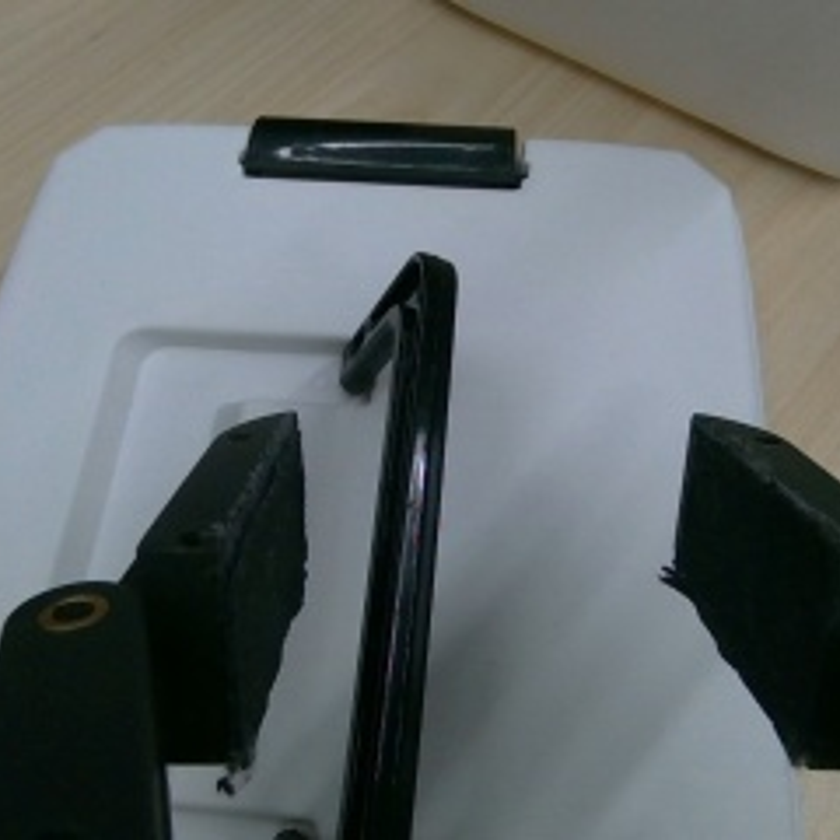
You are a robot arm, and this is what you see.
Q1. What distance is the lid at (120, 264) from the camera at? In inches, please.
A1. I'd estimate 7.1 inches.

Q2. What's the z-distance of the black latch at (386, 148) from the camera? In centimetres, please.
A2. The depth is 18.6 centimetres.

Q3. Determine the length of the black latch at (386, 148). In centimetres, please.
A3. close to 6.9 centimetres

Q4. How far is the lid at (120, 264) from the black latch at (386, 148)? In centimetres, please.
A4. My estimate is 7.0 centimetres.

